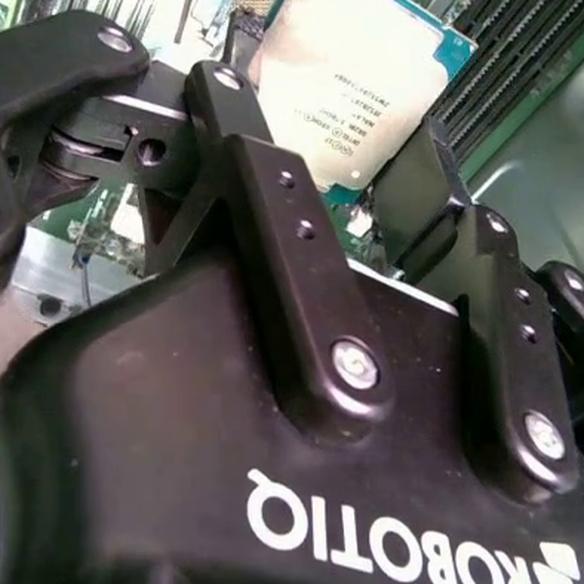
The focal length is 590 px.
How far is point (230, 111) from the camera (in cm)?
9.4
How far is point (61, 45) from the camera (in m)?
0.088
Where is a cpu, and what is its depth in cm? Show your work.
Position in the image: (372, 52)
Opposite edges: (267, 29), (414, 130)
Size in pixels = √((414 − 267)² + (130 − 29)²) = 178 px
Actual size ≈ 4.0 cm
Distance from the camera = focal length × actual size ÷ size in pixels = 590 × 4.0 ÷ 178 = 13.3 cm
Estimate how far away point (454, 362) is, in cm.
8.1
